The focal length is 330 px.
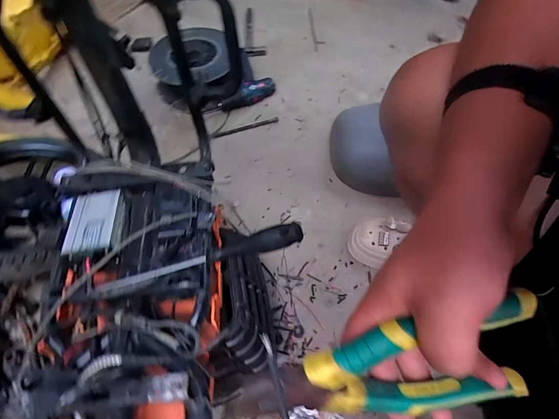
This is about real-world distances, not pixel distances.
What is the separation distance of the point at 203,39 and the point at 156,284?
3.059ft

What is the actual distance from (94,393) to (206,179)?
0.303 meters

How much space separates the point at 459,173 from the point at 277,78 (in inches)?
48.41

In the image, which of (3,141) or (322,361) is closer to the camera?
(322,361)

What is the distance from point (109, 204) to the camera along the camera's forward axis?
1.614 ft

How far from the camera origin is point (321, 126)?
103.0cm

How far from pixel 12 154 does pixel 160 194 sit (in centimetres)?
61.2

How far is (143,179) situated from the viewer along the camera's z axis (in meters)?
0.506

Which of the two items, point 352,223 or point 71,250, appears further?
point 352,223

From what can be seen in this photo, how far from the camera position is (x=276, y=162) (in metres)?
0.947

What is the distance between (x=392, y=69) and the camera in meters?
1.370

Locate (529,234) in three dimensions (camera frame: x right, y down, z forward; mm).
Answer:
(257, 26, 344)

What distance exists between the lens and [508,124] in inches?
8.22

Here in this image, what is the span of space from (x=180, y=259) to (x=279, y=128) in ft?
2.160

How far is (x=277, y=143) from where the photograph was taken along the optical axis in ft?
3.267

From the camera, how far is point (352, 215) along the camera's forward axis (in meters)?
0.845

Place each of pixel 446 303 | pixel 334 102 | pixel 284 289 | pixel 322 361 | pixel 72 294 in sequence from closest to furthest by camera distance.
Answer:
pixel 446 303, pixel 322 361, pixel 72 294, pixel 284 289, pixel 334 102

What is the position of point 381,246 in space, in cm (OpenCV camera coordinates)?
(22.1, 8.1, 72.2)

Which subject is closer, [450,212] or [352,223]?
[450,212]

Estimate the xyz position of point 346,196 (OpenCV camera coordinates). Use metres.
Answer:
(0.177, -0.036, 0.886)

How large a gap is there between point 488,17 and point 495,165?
19.2 centimetres

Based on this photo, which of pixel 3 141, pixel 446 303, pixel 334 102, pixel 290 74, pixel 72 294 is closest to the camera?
pixel 446 303

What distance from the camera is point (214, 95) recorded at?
0.482 m
